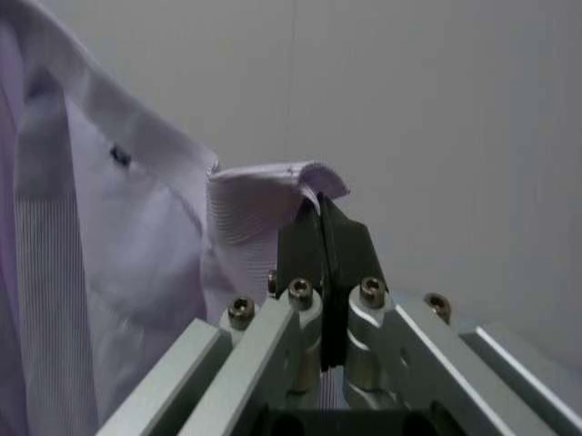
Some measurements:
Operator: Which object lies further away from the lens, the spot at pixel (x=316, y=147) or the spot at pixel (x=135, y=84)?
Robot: the spot at pixel (x=135, y=84)
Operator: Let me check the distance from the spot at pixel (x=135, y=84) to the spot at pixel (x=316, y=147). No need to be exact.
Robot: 56 cm
